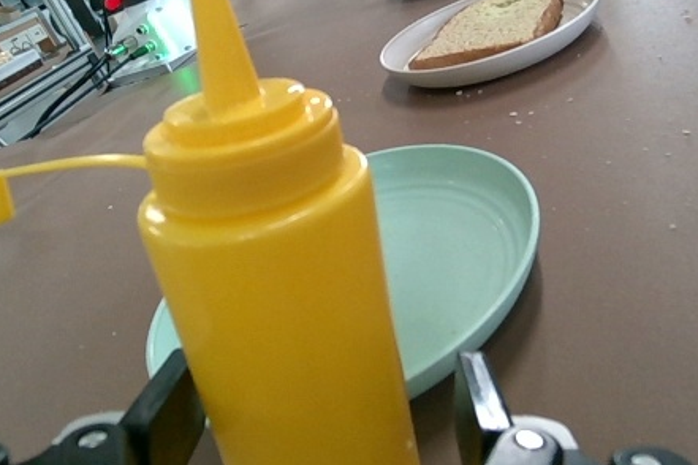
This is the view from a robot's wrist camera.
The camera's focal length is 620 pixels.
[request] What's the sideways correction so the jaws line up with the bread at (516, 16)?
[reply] Right 138 millimetres
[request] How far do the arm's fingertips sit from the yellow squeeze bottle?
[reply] 79 millimetres
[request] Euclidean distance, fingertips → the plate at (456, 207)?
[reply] 175 millimetres
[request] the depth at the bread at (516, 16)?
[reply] 534 millimetres
